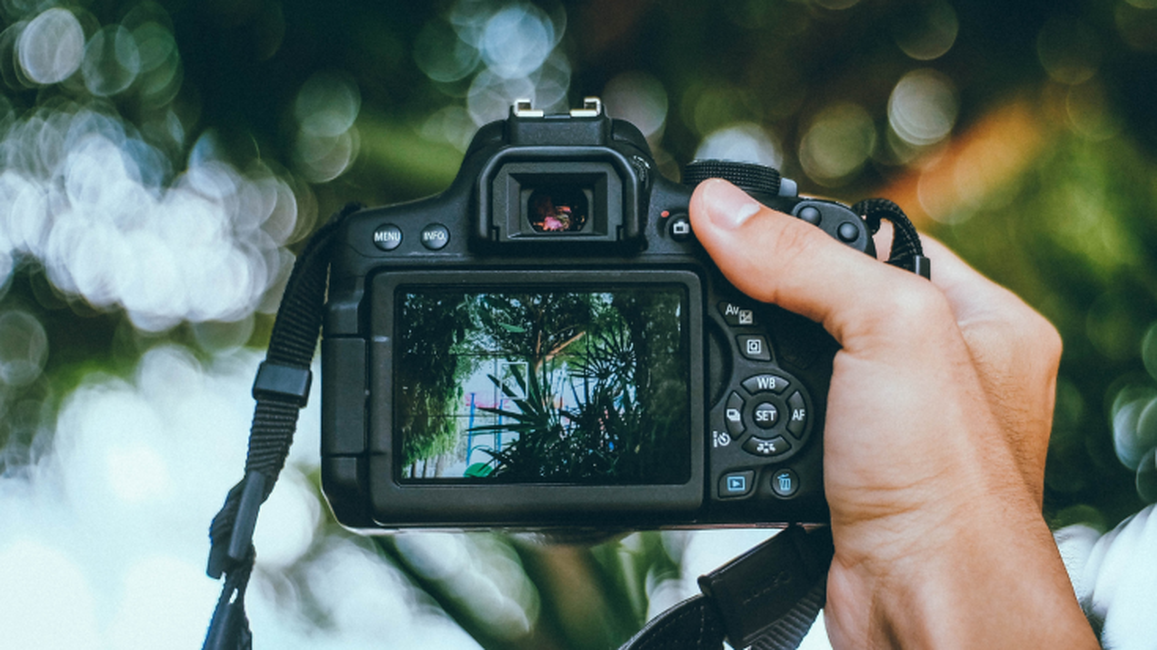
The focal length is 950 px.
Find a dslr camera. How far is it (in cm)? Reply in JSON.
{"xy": [567, 348], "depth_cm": 20.5}
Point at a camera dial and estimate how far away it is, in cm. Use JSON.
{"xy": [740, 177], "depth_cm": 20.9}
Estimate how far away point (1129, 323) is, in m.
0.29
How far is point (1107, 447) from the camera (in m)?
0.29
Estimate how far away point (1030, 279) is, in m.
0.29
